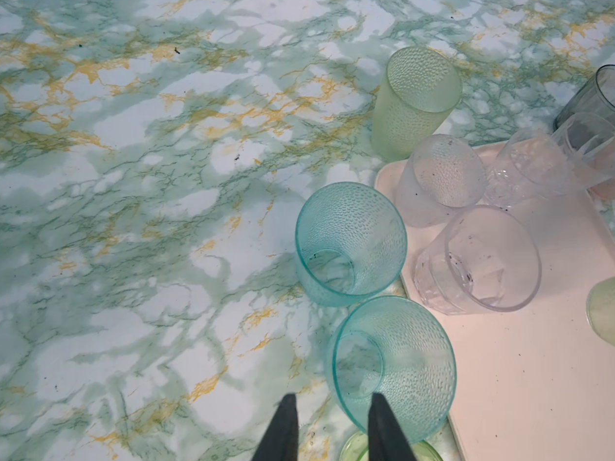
Input: If only the left half of the picture were kept, would the part of the tray at pixel (x=592, y=445) be cropped out?
Output: yes
Input: Swinging the camera to the left, is the tray at pixel (x=592, y=445) lost from view earlier or later than the middle of the current shot?
Output: earlier
